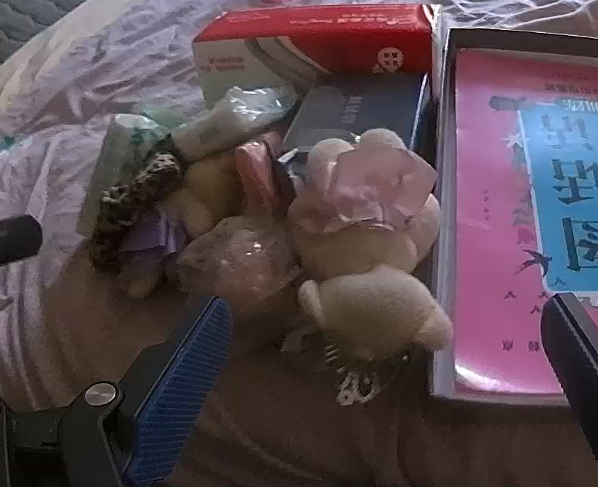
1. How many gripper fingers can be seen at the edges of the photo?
Two
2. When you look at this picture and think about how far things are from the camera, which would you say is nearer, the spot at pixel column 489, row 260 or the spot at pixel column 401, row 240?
the spot at pixel column 401, row 240
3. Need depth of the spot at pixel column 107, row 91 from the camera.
42.6 centimetres
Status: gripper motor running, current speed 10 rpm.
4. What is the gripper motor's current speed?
The gripper motor's current speed is 10 rpm.
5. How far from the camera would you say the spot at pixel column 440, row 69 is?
26.5 centimetres
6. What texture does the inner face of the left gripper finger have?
Fine ridges
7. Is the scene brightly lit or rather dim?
Rather dim
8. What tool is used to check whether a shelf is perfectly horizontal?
A spirit level
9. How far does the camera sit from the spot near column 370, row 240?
18.1 centimetres
